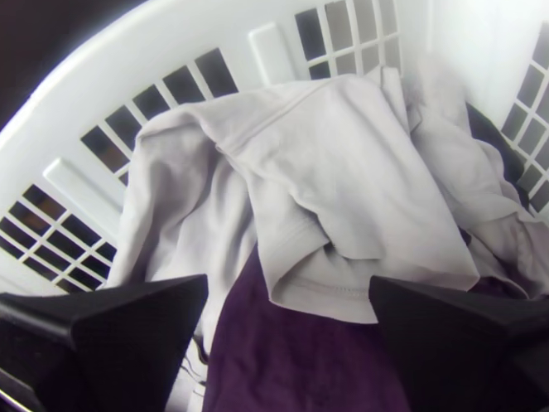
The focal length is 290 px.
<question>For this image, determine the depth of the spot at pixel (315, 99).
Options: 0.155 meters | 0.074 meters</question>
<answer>0.155 meters</answer>
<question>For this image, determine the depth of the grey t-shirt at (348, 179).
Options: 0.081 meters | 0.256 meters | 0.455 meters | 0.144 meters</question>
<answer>0.144 meters</answer>
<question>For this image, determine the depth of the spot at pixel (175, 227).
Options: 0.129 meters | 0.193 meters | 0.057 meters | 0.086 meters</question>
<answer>0.193 meters</answer>
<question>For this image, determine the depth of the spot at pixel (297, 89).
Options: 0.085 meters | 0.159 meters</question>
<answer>0.159 meters</answer>
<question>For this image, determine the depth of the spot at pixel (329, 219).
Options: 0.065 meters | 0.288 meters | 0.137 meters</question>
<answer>0.137 meters</answer>
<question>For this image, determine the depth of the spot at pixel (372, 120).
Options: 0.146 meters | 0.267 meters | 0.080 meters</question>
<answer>0.146 meters</answer>
